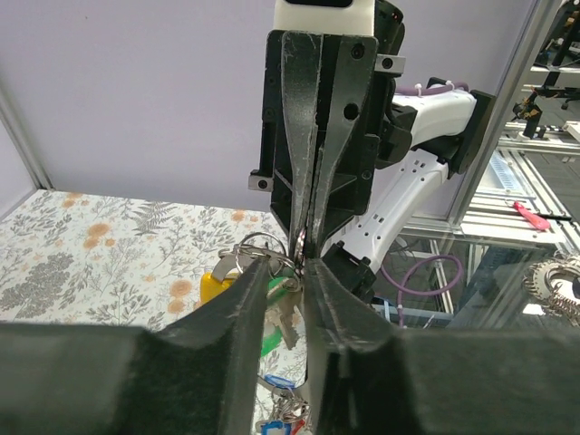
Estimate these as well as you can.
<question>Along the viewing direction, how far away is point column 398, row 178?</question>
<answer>52.7 cm</answer>
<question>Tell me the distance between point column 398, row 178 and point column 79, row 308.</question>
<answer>57.2 cm</answer>
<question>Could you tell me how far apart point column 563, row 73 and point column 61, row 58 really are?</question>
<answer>106.1 cm</answer>
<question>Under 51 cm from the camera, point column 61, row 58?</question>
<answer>no</answer>
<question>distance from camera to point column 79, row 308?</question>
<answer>60.1 cm</answer>
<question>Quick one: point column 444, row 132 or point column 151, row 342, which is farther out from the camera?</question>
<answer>point column 444, row 132</answer>
